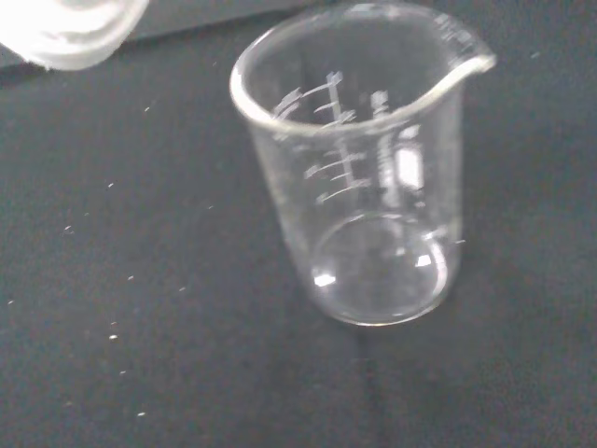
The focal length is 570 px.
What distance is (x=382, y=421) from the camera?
18.3 cm

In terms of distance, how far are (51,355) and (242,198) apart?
10.4cm

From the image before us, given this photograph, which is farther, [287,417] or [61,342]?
[61,342]

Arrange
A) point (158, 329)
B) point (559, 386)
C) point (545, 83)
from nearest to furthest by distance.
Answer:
point (559, 386) < point (158, 329) < point (545, 83)

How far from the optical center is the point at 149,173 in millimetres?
293

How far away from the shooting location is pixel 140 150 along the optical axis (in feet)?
1.007

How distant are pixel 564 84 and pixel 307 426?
0.694 ft

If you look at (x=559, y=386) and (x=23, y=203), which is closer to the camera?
(x=559, y=386)

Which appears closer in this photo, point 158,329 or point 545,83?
point 158,329

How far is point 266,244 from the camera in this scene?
245 mm

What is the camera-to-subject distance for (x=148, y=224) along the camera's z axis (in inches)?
10.49

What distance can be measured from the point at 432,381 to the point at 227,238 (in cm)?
10.8

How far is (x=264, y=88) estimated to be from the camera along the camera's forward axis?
183 mm

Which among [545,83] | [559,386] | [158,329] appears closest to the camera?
[559,386]

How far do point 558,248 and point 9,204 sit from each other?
258mm

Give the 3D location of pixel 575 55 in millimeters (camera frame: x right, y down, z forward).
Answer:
(143, -89, 300)

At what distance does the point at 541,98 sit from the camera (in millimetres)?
281

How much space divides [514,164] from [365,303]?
0.101 metres

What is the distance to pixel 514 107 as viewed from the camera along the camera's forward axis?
280mm

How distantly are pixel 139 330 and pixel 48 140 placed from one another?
15.9 centimetres

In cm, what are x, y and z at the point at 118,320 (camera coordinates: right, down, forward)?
(-7.4, 3.9, 23.1)

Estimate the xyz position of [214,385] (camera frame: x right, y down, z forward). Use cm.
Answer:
(-3.1, 5.7, 20.3)

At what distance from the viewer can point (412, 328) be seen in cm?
20.5
